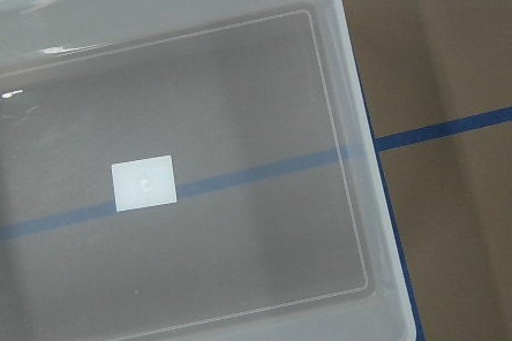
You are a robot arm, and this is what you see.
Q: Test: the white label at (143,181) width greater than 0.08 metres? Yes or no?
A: no
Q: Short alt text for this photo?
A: Clear plastic bin seen from above
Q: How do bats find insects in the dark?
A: Many bats make high-pitched calls and listen for the echoes that bounce off insects.
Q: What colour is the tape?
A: Blue
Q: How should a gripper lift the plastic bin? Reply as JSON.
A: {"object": "plastic bin", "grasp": "pinch the rim", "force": "gentle but firm", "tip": "keep it level so nothing inside slides"}
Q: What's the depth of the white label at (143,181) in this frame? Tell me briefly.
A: The estimated depth of the white label at (143,181) from the camera is 0.395 metres.
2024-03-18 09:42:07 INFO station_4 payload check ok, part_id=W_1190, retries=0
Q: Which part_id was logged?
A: W_1190
